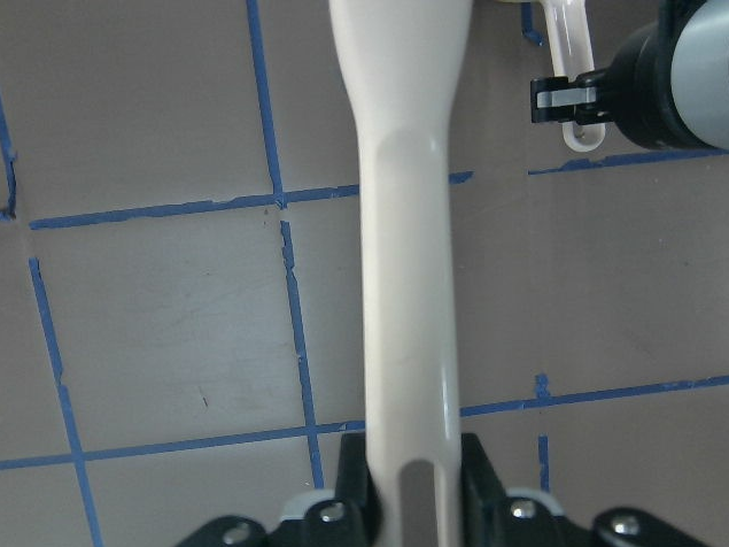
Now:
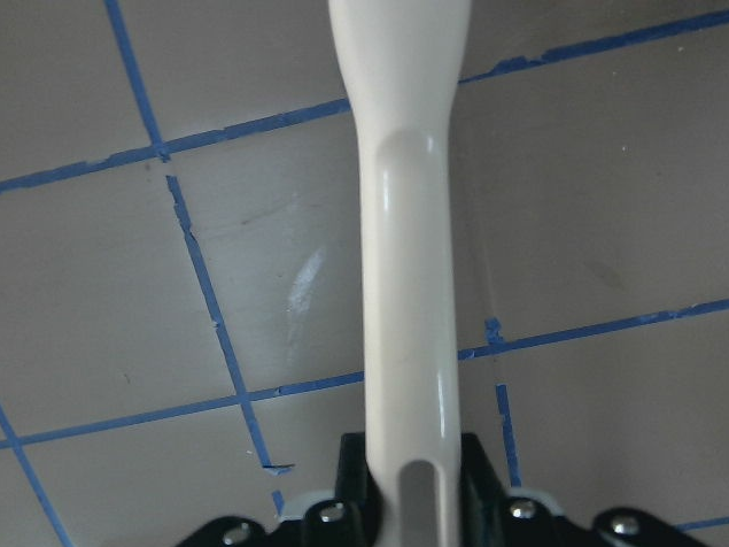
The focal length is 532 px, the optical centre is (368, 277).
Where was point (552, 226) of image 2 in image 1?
[599, 298]
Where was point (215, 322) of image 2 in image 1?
[298, 355]
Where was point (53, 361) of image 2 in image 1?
[137, 379]
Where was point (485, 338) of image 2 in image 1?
[534, 391]
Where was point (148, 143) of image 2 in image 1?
[270, 191]
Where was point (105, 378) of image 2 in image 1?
[183, 400]
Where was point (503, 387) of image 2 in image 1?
[544, 438]
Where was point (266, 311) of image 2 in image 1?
[346, 349]
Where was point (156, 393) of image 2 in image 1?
[229, 418]
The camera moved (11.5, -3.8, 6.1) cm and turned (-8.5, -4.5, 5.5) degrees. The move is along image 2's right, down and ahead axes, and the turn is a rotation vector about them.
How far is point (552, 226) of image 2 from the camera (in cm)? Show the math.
In image 1: (599, 298)
Lens distortion: small
With the camera's turn undone = (599, 298) rotated by (8.5, 4.5, -5.5) degrees = (650, 193)
Shift in x = 650 - 552 = 98 px
Pixels from centre = 650 - 368 = 282 px
Depth = (focal length * move right - pixels from centre * move ahead) / shift = (532 * 11.5 - 282 * 6.1) / 98 = (6118 - 1720.2) / 98 = 4397.8 / 98 = 44.9 cm
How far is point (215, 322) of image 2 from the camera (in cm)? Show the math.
In image 1: (298, 355)
Lens distortion: small
With the camera's turn undone = (298, 355) rotated by (8.5, 4.5, -5.5) degrees = (345, 280)
Shift in x = 345 - 215 = 130 px
Pixels from centre = 345 - 368 = -23 px
Depth = (focal length * move right - pixels from centre * move ahead) / shift = (532 * 11.5 - (-23) * 6.1) / 130 = (6118 - (-140.3)) / 130 = 6258.3 / 130 = 48.1 cm
